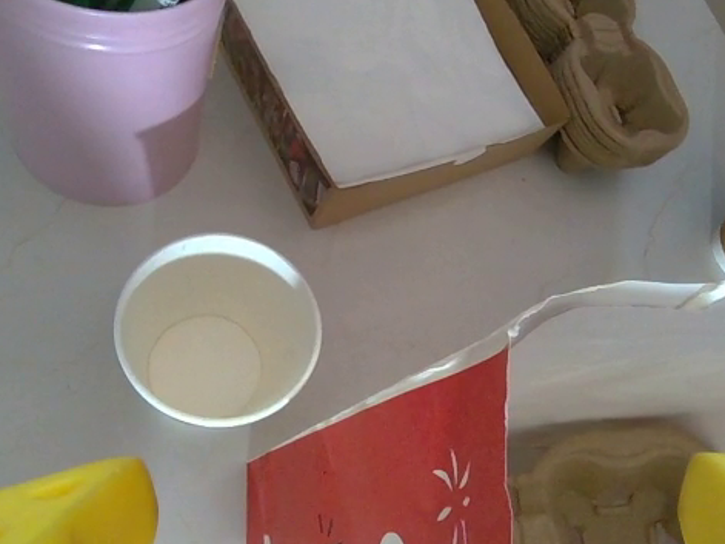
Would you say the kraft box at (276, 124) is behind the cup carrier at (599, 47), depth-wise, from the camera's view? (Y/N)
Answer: N
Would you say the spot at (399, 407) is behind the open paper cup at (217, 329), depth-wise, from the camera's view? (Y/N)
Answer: N
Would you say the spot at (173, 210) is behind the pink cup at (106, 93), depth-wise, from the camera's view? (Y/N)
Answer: Y
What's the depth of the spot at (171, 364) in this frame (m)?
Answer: 0.346
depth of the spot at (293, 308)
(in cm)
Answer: 30.4
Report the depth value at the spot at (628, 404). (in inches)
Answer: 10.5
